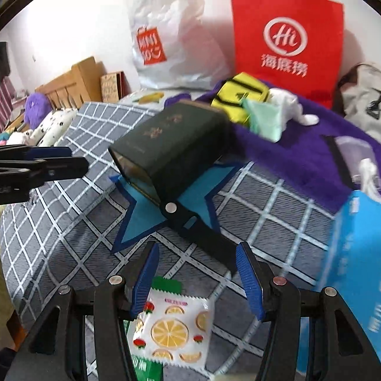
How far is the point at (286, 340) from me, looking through this camera?
37mm
How far away does the lemon-print sachet seen at (173, 331) sit from the point where this was shot?
107mm
I'd like the distance from the camera to the point at (216, 274).
141mm
